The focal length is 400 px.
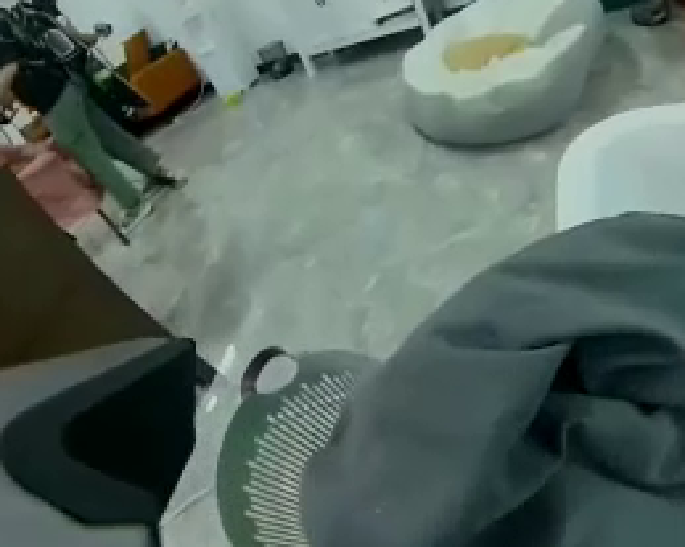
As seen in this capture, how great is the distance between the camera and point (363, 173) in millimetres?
1503

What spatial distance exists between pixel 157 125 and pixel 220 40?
1.105 m

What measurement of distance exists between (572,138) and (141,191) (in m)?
2.316

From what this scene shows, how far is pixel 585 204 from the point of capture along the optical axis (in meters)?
0.259

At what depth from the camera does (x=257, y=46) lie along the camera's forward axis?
309.6 cm

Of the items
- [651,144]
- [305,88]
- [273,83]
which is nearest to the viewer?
[651,144]

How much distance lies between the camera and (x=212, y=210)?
6.132 feet

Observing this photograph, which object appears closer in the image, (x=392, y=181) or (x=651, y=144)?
(x=651, y=144)

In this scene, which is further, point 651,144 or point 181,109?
point 181,109

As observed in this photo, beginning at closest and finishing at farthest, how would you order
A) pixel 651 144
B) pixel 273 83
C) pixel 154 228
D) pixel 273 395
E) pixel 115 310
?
pixel 651 144, pixel 273 395, pixel 115 310, pixel 154 228, pixel 273 83

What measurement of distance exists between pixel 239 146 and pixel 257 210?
0.799 m

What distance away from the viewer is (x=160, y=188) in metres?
2.345

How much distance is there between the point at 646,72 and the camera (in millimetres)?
1085

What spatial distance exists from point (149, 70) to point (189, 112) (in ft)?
1.725

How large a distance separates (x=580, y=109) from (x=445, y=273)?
0.800 metres

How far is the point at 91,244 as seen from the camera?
7.583 ft

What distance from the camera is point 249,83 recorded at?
3.217m

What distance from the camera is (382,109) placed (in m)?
1.814

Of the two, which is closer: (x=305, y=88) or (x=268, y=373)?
(x=268, y=373)

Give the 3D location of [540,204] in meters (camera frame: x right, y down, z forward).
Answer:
(0.537, -0.171, 0.991)

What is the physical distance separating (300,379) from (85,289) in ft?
1.753

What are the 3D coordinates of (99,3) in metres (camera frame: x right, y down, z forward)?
(-2.598, -2.449, 3.266)

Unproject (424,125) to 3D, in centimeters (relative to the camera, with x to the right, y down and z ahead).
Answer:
(29.6, -54.9, 140.0)
